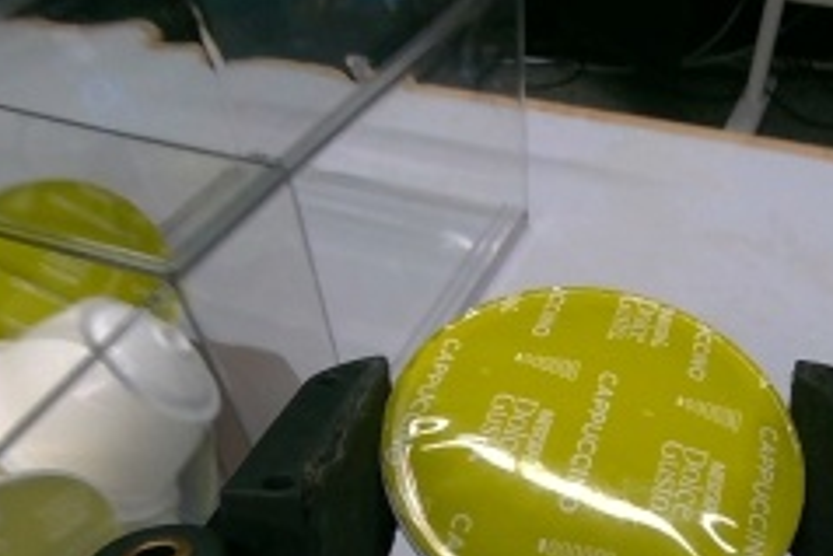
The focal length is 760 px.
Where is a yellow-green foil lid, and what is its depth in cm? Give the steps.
Pixel: (593, 456)
Edges: (383, 465), (799, 465)
Span in the image = 799 − 383 = 416 px
Physical span ≈ 4.7 cm
Depth = focal length × physical span ÷ span in the image = 760 × 4.7 ÷ 416 = 8.6 cm
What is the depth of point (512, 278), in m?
0.315
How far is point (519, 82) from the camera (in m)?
0.288
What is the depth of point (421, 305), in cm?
28.9
